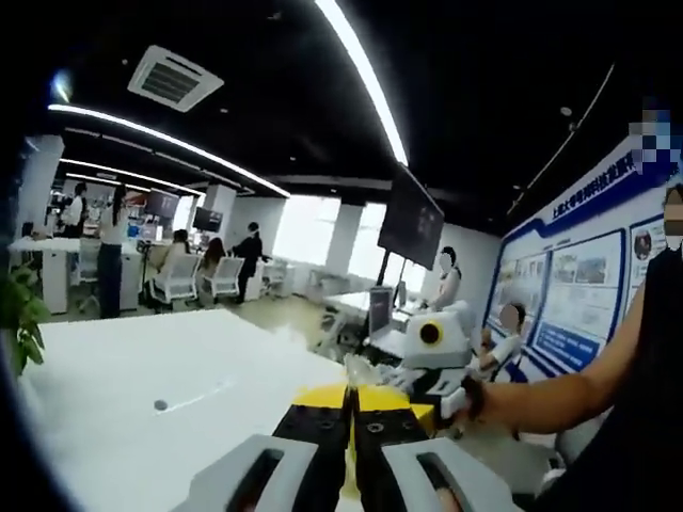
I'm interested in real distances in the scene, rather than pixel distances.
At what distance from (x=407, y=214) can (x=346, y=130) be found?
2.298m

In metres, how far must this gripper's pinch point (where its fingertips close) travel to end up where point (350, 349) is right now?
2.582

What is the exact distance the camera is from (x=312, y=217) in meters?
5.459

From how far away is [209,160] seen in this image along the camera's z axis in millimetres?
3696

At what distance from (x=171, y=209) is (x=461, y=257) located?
5136 mm

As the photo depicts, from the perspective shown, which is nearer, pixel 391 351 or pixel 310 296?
pixel 391 351

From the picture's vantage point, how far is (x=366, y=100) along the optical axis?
1813 mm

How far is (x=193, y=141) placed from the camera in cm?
275.8

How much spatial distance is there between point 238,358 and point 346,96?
96.34 inches

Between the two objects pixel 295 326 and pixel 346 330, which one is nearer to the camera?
pixel 346 330

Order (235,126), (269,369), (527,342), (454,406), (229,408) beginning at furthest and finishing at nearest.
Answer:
1. (235,126)
2. (527,342)
3. (269,369)
4. (229,408)
5. (454,406)

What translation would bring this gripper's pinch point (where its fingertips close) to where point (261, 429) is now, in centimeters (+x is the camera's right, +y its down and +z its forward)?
(-21.7, 31.7, 30.0)

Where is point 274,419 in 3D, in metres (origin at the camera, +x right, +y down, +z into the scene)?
(-0.202, 0.369, 0.477)

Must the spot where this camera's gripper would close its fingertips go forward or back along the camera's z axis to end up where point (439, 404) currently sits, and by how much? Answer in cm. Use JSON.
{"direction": "forward", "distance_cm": 5.4}

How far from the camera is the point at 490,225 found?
13.017 ft

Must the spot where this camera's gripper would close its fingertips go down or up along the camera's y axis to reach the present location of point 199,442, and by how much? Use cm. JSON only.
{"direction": "down", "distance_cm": 29.9}

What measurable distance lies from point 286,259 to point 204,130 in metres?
3.634

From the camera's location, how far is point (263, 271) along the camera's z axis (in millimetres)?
4179

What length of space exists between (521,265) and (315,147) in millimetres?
3563

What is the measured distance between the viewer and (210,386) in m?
0.502

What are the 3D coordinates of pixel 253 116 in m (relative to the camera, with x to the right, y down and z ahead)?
(-1.322, -2.147, 2.226)

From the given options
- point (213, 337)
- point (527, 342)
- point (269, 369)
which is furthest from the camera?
point (527, 342)

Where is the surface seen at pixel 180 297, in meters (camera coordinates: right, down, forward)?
(-1.851, 0.209, 1.914)

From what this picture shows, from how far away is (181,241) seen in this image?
2.054 m

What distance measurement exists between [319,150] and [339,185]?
109.4 cm

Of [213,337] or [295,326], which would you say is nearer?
[213,337]

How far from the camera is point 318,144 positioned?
298.8cm
